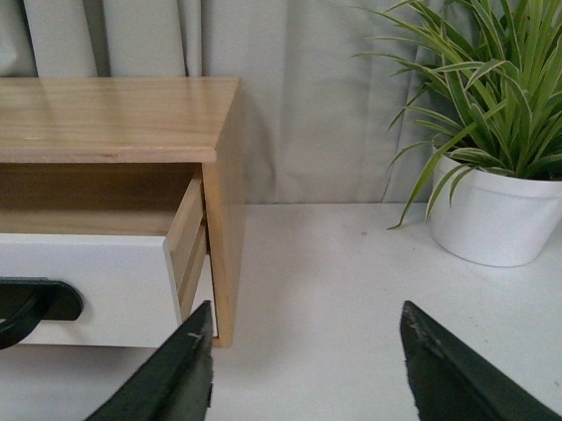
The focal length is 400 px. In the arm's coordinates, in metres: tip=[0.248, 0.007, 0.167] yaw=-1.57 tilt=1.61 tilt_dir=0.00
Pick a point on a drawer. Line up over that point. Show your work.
Drawer: pixel (79, 276)
Going straight down, the gripper lands: below the image
Gap right in the image: about -0.112 m
Gap up in the image: about 0.099 m
Image right, in the arm's axes = (cos(yaw), sin(yaw)) = (cos(-1.57), sin(-1.57)) = (0.001, -1.000)
Image up, in the arm's axes = (-sin(yaw), cos(yaw)) = (1.000, 0.001)
Move = gap right * image right + gap up * image up = -0.112 * (0.001, -1.000) + 0.099 * (1.000, 0.001) = (0.099, 0.112) m
New position = tip + move = (0.248, 0.007) + (0.099, 0.112) = (0.347, 0.119) m
Length of the move = sqrt(0.099^2 + 0.112^2) = 0.149 m
Already lined up (within 0.02 m)? 0.149 >= 0.02, so no
